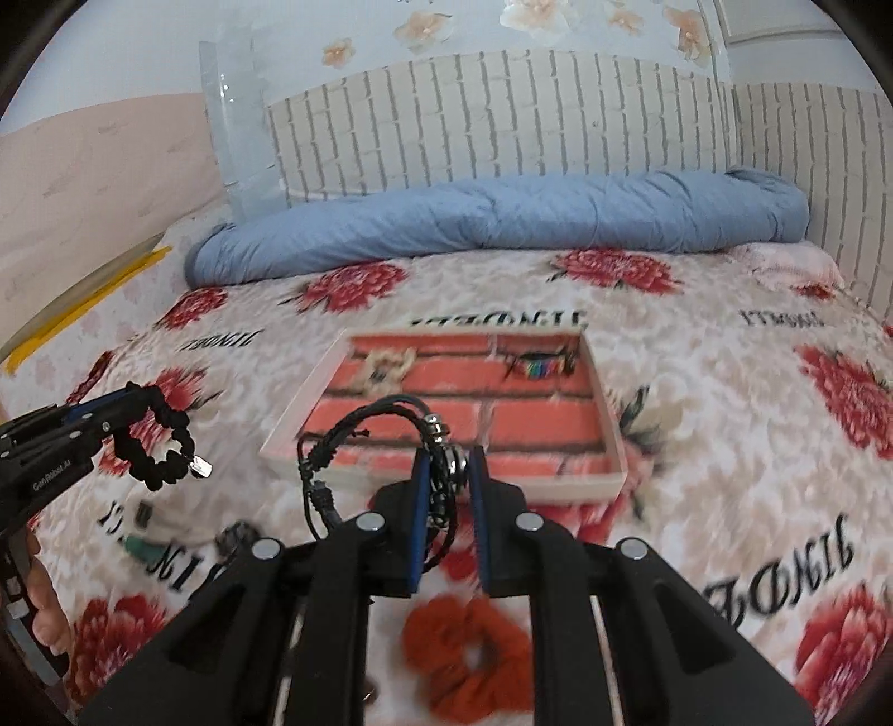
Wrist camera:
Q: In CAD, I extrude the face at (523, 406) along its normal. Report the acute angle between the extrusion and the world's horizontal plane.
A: 89 deg.
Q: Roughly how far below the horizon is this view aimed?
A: 35 deg.
